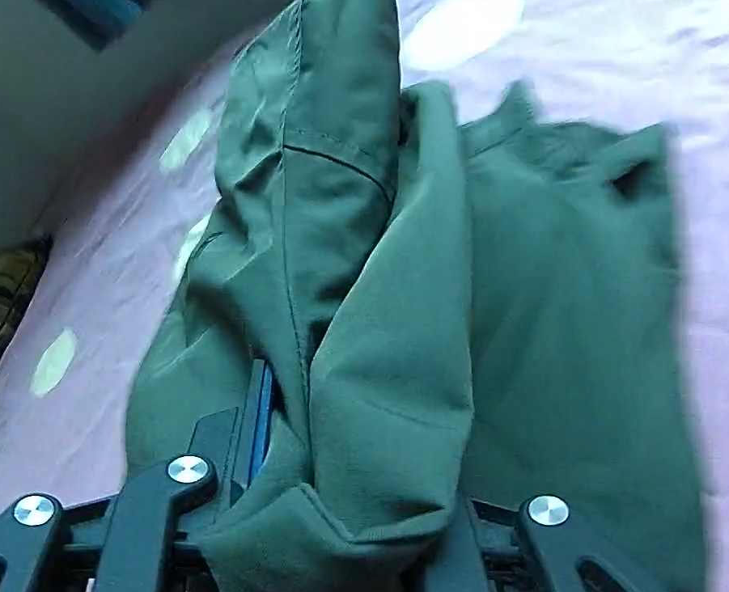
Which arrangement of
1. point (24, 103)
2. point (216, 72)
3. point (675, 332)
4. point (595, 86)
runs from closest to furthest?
1. point (675, 332)
2. point (595, 86)
3. point (216, 72)
4. point (24, 103)

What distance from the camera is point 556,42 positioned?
286 millimetres

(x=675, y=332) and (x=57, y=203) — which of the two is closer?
(x=675, y=332)

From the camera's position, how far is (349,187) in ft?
0.436

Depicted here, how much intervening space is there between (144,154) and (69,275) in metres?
0.220

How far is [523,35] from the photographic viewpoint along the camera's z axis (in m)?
0.307

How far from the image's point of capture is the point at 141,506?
72 mm

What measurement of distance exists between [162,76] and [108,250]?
46.1 centimetres

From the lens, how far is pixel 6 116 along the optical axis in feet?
3.257

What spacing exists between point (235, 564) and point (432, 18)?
0.430 metres

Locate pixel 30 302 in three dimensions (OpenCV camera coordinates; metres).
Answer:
(-0.607, 0.023, 0.766)

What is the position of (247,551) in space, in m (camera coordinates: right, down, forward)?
(-0.017, 0.041, 0.070)

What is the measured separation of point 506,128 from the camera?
266 mm

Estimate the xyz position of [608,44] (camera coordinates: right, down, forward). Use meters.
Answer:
(0.159, -0.150, 0.257)

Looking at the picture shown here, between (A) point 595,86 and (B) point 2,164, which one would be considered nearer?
(A) point 595,86

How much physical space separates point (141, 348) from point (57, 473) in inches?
6.47

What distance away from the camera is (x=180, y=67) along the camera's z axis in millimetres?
832

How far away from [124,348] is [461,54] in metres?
0.403

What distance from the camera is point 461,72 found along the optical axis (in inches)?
12.99

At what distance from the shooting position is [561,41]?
283 mm

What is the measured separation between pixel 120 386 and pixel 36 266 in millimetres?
546

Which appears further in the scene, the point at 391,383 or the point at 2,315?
the point at 2,315

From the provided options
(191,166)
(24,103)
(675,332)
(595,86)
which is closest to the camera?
(675,332)
